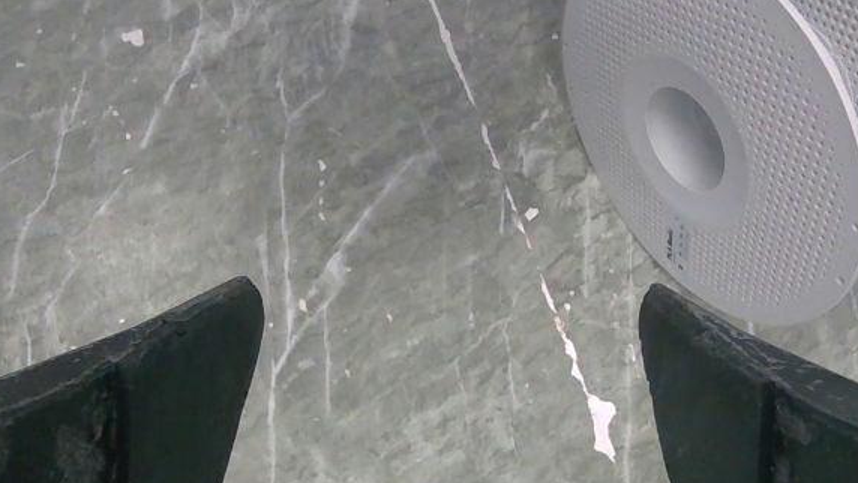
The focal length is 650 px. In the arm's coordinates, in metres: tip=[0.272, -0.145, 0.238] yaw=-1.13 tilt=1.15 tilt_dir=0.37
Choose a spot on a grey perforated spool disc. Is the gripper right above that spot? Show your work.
Grey perforated spool disc: pixel (731, 170)
Going straight down, the gripper lands at: (397, 348)
Offset right in the image ~ 0.138 m
Offset up in the image ~ 0.073 m
Image right, in the arm's axes = (cos(yaw), sin(yaw)) = (cos(-1.13), sin(-1.13)) = (0.427, -0.904)
Image up, in the arm's axes = (-sin(yaw), cos(yaw)) = (0.904, 0.427)
Move = offset right * image right + offset up * image up = 0.138 * (0.427, -0.904) + 0.073 * (0.904, 0.427) = (0.125, -0.094) m
New position = tip + move = (0.272, -0.145) + (0.125, -0.094) = (0.397, -0.239) m
Distance to move = sqrt(0.125**2 + (-0.094)**2) = 0.156 m
Lined up (within 0.02 m)? 0.156 >= 0.02, so no
